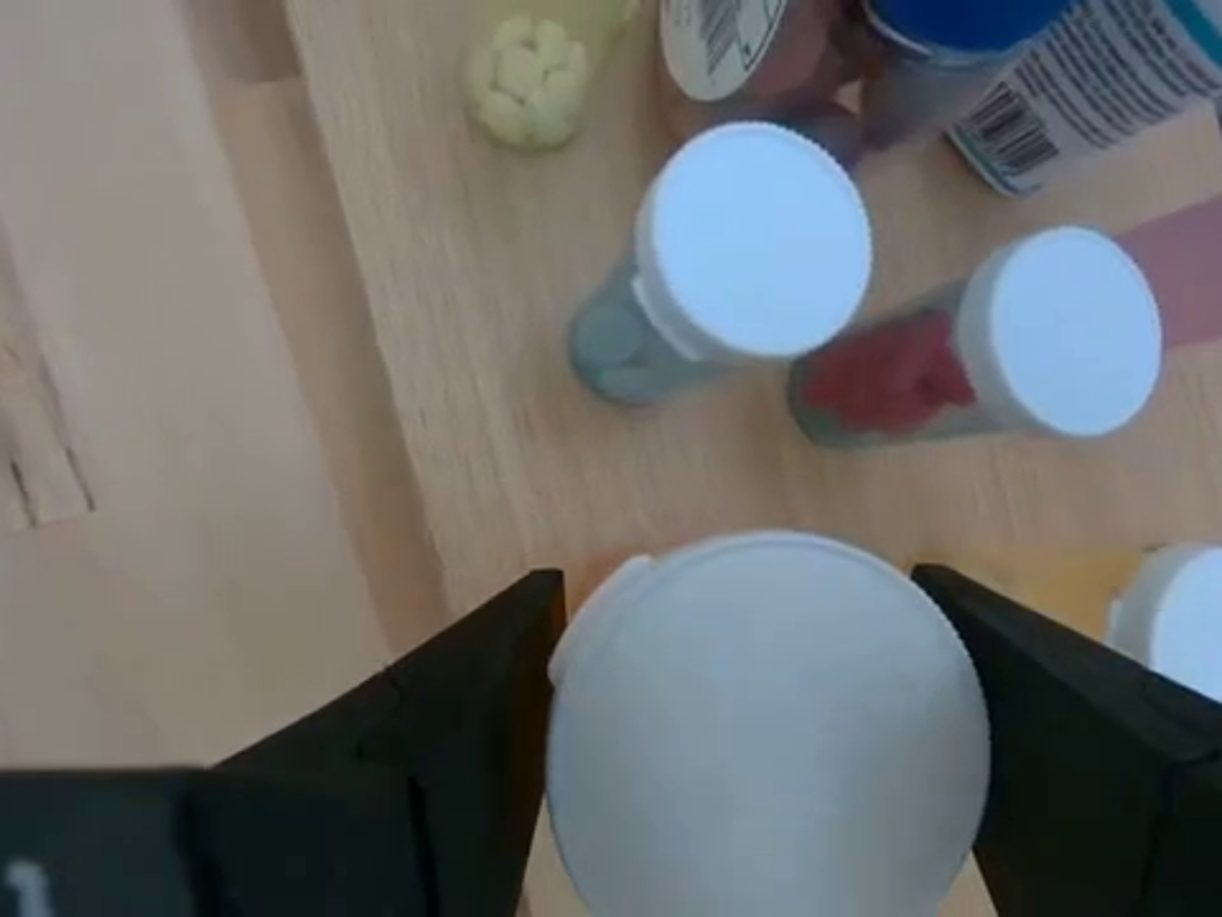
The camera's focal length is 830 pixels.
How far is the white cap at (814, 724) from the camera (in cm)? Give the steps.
Real size ≈ 4.4 cm
Edges: (551, 724), (986, 724)
Size in pixels = 986 - 551 = 435 px
Distance from the camera = focal length × real size / size in pixels = 830 × 4.4 / 435 = 8.4 cm
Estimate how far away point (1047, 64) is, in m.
0.138
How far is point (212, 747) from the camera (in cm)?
16.7
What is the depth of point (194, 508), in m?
0.169
